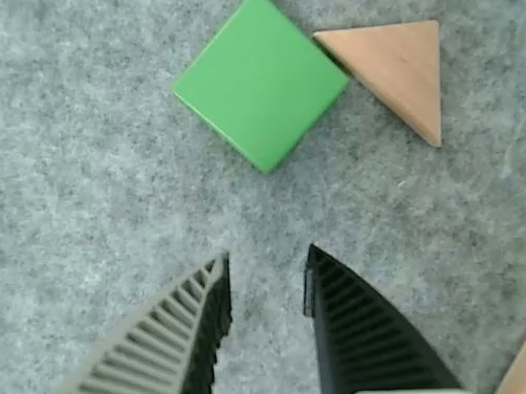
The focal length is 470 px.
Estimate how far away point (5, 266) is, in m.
0.142
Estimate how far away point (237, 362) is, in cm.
15.3
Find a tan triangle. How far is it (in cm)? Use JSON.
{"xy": [393, 59], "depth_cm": 13.0}
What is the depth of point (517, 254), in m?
0.152
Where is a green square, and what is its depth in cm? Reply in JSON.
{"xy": [260, 84], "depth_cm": 12.7}
